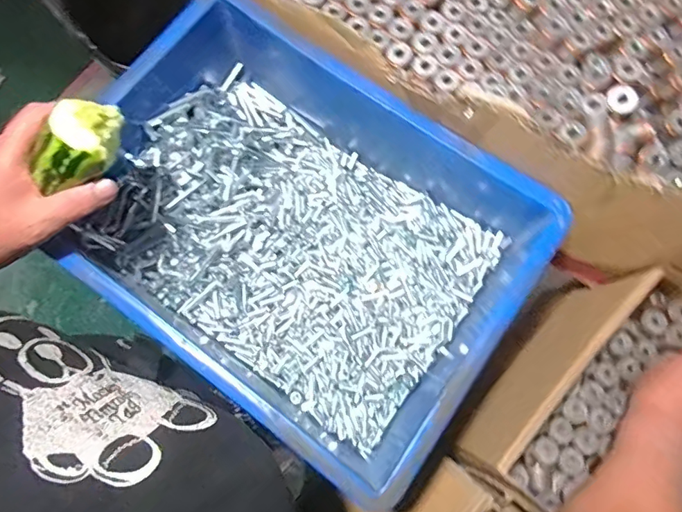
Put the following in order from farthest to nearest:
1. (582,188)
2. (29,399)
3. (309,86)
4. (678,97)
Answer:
(309,86) → (678,97) → (582,188) → (29,399)

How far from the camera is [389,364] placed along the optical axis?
1.561 feet

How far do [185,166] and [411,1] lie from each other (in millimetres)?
273

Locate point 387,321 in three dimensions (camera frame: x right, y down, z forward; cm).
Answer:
(4.7, 6.6, 49.5)

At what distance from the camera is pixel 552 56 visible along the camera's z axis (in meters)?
0.44

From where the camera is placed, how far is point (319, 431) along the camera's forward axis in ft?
1.50

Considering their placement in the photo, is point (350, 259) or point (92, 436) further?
point (350, 259)

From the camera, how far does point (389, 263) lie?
1.690 ft

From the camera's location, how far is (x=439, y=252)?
19.76 inches

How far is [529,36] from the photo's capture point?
17.79 inches

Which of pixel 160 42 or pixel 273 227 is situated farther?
pixel 273 227

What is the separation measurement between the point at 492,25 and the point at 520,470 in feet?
1.49

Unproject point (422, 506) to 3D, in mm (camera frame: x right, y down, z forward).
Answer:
(82, 251, 492)

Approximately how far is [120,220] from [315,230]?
0.20m

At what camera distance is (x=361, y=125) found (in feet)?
1.81

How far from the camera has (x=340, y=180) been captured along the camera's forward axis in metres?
0.54

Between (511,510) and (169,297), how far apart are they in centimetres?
43.5

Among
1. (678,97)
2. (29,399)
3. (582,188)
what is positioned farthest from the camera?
(678,97)

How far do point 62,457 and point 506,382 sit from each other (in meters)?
0.46

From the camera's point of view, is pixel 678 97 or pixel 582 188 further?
pixel 678 97

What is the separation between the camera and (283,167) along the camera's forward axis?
0.55 meters

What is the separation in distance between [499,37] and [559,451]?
445 millimetres

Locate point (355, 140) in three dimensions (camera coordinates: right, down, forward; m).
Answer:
(0.017, -0.135, 0.560)
